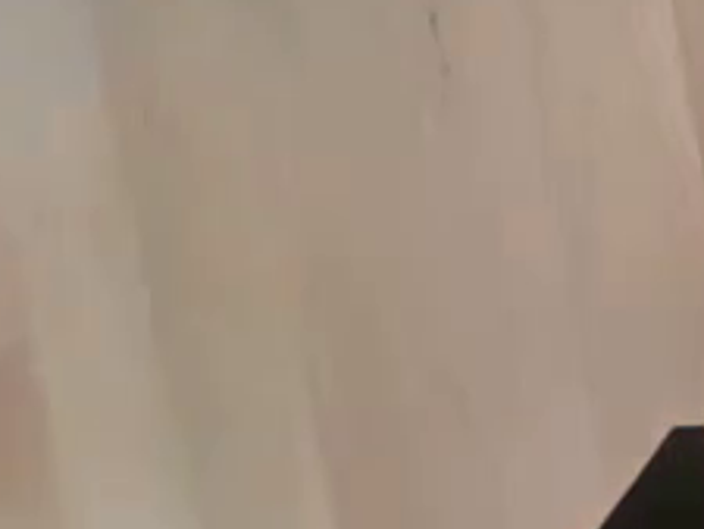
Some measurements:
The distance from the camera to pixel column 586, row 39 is 31.1 cm.
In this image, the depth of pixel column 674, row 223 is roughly 30.2 cm.
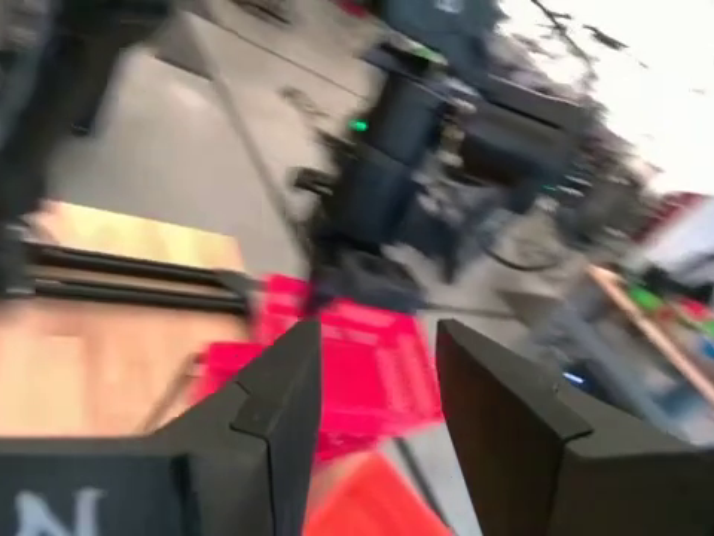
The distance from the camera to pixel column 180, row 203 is 235.3 cm.
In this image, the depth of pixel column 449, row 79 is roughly 31.5 cm.
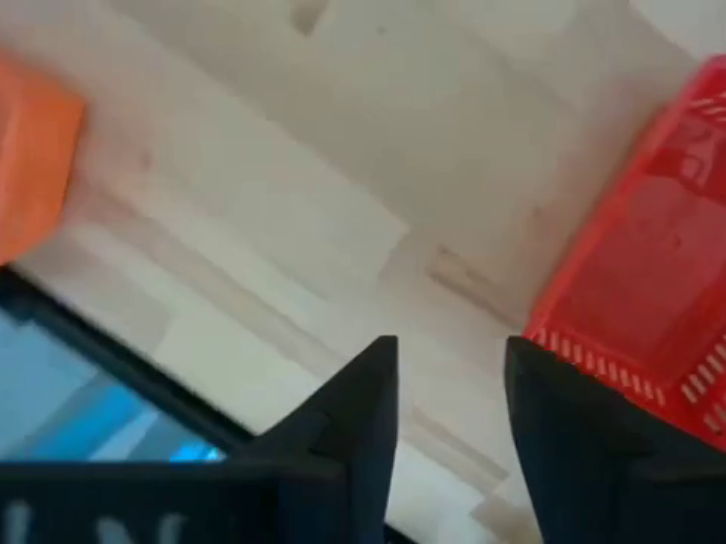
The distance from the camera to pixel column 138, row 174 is 30.7 cm.
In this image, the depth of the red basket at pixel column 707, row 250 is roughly 23.0 cm.
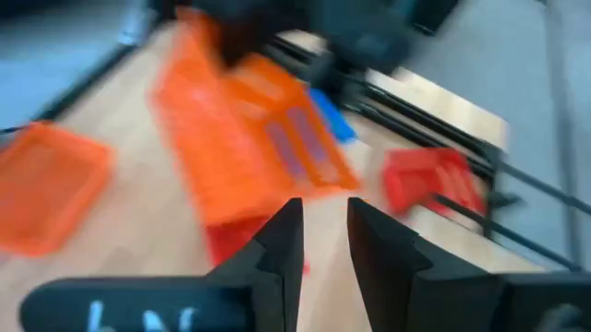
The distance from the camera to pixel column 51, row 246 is 34.6 cm.
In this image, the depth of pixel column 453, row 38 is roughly 225.1 cm.
